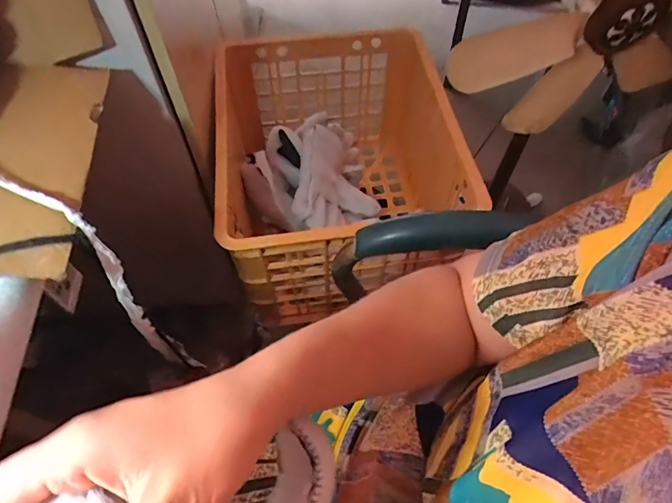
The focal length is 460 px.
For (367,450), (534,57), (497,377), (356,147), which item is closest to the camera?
(497,377)

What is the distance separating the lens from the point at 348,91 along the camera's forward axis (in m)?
0.93

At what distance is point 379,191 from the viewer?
998mm

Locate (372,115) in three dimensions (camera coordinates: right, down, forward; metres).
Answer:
(0.081, -0.299, 1.004)

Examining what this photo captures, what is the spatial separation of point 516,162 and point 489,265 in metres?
0.91

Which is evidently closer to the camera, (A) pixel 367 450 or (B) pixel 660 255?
(B) pixel 660 255

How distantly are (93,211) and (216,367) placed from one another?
434 mm

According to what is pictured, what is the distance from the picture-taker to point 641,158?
1.16 m

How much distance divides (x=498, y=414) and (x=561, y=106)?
0.67 metres

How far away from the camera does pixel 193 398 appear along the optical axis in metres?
0.20

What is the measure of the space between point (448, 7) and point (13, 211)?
186.2 cm

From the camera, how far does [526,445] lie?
0.841 feet

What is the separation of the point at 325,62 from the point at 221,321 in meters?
0.64

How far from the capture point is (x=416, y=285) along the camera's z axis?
32.7 cm

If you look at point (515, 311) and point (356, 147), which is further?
point (356, 147)

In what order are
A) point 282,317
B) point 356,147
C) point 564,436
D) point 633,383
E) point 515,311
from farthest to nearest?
point 356,147 > point 282,317 > point 515,311 > point 564,436 > point 633,383

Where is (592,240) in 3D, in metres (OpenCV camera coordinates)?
(0.136, -0.006, 0.241)

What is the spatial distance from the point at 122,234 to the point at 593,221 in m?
0.93

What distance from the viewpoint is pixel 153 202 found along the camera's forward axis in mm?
922

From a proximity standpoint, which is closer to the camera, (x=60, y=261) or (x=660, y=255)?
(x=660, y=255)

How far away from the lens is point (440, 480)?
313 mm

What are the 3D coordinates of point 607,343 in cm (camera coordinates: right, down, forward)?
(13.7, 4.6, 23.0)

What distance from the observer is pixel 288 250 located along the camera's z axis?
621 mm
